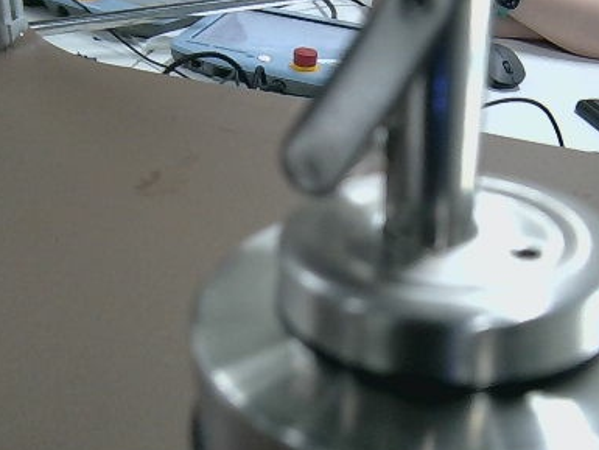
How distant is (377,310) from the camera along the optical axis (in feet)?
0.437

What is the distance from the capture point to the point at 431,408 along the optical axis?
0.433 feet

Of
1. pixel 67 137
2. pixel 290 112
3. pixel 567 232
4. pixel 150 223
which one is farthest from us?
pixel 290 112

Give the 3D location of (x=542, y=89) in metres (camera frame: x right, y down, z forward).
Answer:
(0.331, -0.185, 0.977)

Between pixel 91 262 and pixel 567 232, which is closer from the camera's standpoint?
pixel 567 232

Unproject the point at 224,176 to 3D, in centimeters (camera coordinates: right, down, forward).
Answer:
(-4.9, -3.2, 48.1)

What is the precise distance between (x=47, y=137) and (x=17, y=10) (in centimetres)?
16.2

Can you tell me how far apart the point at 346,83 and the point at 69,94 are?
1.564 ft

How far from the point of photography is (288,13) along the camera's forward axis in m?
1.034

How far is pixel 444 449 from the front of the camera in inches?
4.97

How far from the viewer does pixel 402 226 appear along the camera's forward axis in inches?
5.76

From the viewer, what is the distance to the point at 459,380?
132mm

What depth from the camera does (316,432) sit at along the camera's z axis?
0.429 feet

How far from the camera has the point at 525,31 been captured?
3.728ft

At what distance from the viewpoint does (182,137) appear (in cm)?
52.4

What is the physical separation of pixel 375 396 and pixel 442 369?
14 mm

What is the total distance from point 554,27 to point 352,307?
108.7cm

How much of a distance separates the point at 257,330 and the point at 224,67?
74.2 centimetres

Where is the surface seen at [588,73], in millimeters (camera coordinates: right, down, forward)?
(425, -222, 1049)

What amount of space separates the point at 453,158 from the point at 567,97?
89.8 centimetres

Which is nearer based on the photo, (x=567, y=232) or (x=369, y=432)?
(x=369, y=432)

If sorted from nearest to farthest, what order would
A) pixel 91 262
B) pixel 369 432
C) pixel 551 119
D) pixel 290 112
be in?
pixel 369 432 < pixel 91 262 < pixel 290 112 < pixel 551 119

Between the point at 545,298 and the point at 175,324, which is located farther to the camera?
the point at 175,324
